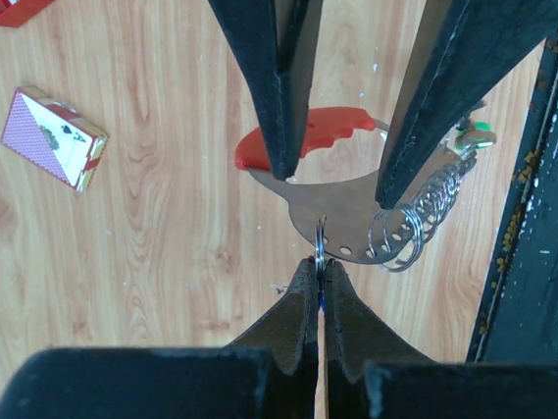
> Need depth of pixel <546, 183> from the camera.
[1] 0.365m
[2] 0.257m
1
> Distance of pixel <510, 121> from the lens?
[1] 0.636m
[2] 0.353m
2
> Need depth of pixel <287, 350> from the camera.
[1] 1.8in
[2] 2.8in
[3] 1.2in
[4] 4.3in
2
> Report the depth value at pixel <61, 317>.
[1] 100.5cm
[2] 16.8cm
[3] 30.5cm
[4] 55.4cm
4
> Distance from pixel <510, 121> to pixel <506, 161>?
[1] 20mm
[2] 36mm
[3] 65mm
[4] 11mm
2
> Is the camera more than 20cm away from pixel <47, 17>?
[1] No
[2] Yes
2
